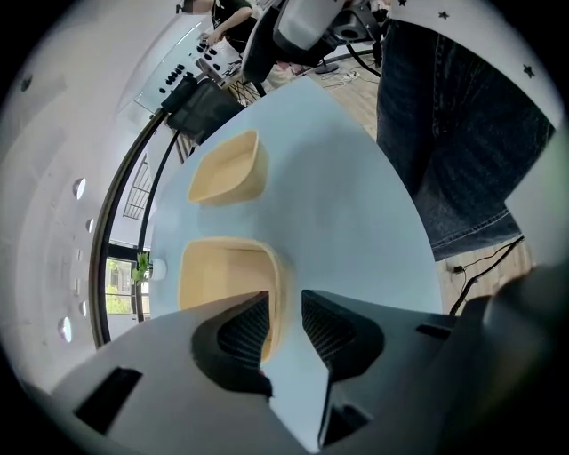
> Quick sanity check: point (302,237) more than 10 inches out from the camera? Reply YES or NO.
NO
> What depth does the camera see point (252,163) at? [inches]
About 6.4 inches
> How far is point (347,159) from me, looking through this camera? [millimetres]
About 154 millimetres
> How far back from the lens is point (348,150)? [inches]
About 6.2 inches
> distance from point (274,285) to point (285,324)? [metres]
About 0.049 metres
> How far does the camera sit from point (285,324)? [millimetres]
About 136 millimetres
